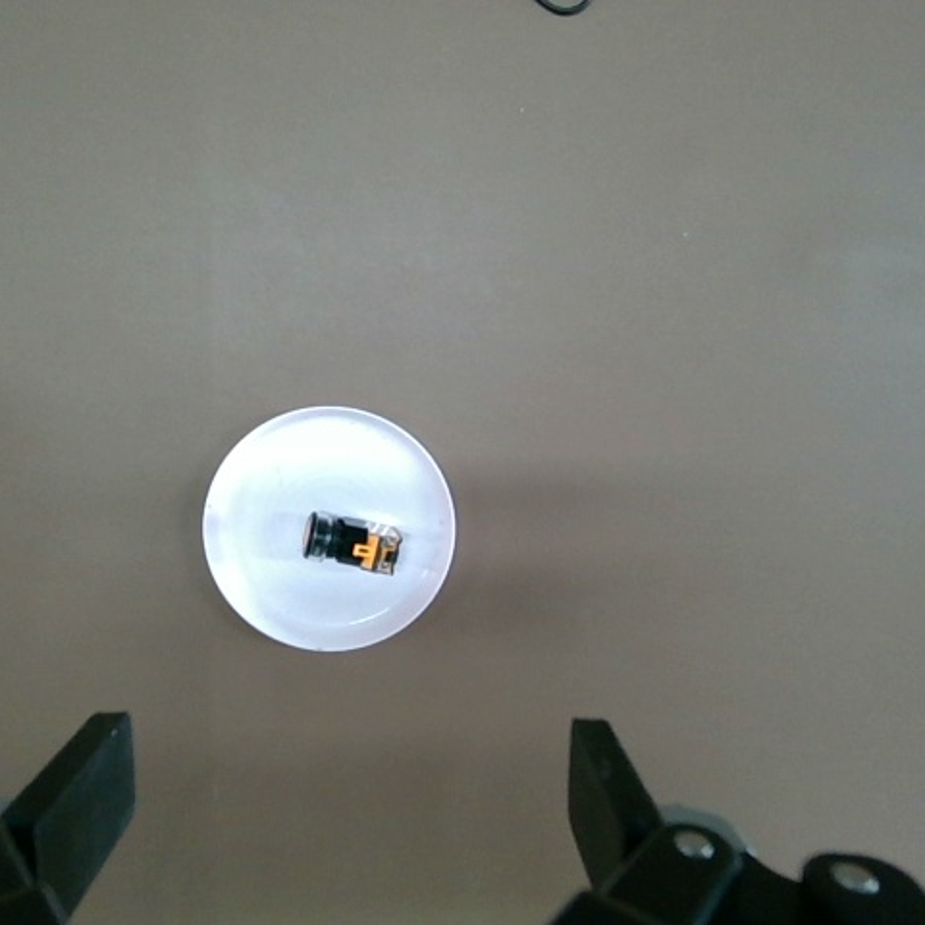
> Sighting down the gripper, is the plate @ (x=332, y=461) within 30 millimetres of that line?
no
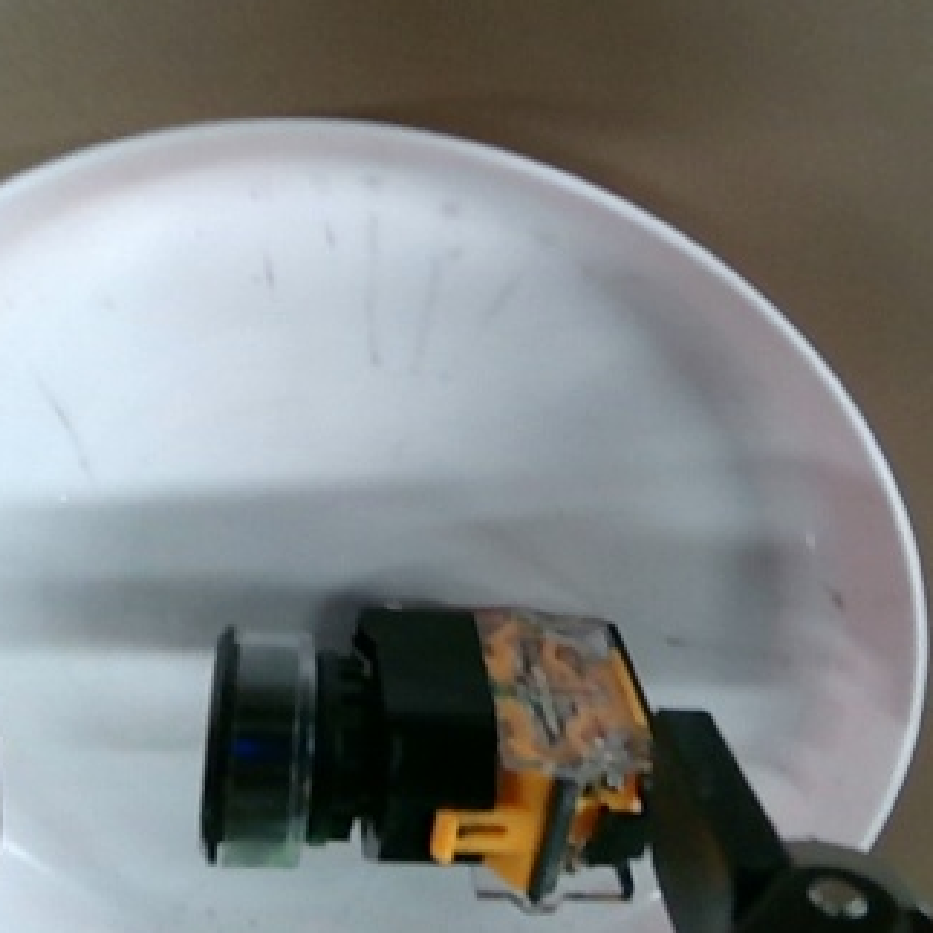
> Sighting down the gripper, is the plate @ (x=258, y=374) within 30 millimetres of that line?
no
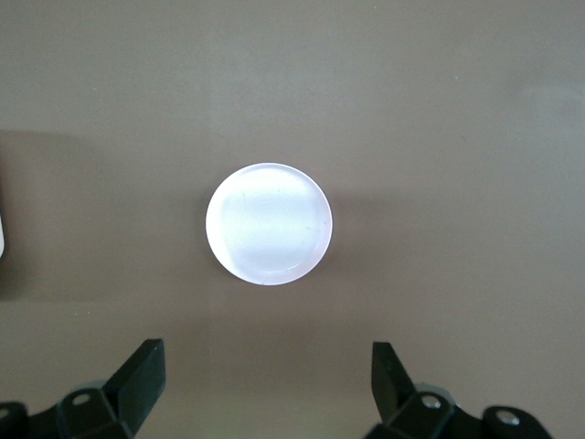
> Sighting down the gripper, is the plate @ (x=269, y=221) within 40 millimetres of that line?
yes
